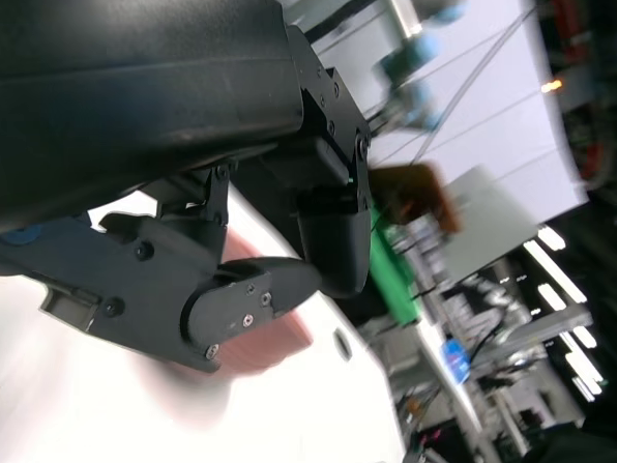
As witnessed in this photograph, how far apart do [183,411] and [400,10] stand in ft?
4.231

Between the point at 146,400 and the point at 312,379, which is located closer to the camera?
the point at 146,400

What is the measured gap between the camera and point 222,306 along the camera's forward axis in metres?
0.108

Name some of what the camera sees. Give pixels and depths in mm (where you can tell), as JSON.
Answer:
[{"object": "counter", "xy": [99, 413], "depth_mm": 236}, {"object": "pink bowls", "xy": [265, 346]}]

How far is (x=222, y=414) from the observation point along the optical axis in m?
0.331

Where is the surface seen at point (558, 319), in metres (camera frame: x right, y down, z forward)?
(1.700, 0.600, 2.749)

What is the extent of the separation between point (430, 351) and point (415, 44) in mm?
972

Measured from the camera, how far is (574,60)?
248.7cm

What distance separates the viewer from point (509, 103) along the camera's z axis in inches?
86.81

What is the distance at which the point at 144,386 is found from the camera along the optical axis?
275mm

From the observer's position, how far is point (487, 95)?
7.136 ft

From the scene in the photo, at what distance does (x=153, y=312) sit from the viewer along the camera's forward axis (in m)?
0.092

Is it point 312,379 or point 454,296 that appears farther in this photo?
point 454,296

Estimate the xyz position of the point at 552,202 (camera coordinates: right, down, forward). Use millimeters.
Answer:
(1496, -178, 2493)

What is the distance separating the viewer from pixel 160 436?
266mm

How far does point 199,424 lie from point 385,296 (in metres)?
0.865

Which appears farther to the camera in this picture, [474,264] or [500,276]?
[500,276]

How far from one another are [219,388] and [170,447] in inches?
3.15
